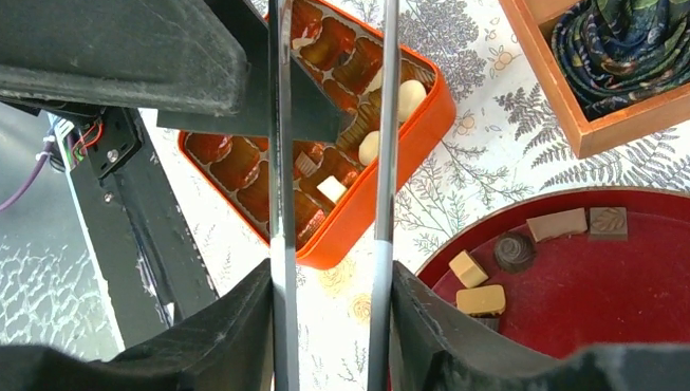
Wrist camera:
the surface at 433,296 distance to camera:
10.9cm.
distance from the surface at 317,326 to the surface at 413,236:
10.9cm.
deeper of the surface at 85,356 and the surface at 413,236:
The surface at 85,356.
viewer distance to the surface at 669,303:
28.1cm.
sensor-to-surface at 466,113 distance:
37.3cm.
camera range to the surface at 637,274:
29.2cm.
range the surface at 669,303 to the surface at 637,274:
2.4cm.
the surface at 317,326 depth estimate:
37.4cm.
